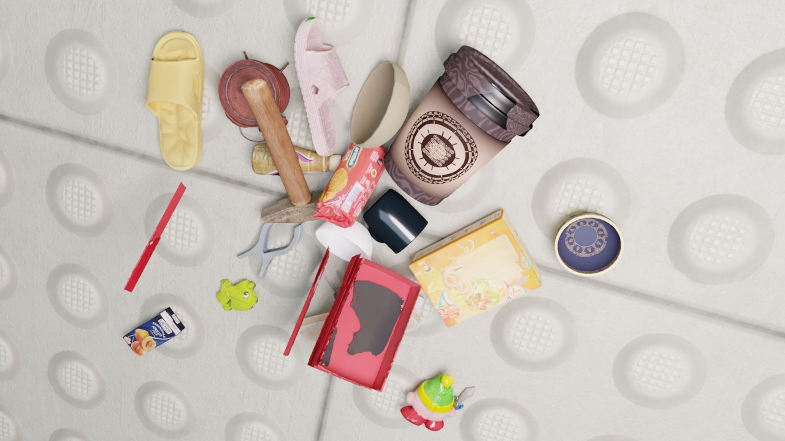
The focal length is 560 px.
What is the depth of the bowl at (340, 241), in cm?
107.1
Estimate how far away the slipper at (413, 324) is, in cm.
113.0
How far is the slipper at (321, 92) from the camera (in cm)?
98.3
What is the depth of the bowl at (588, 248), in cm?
98.7
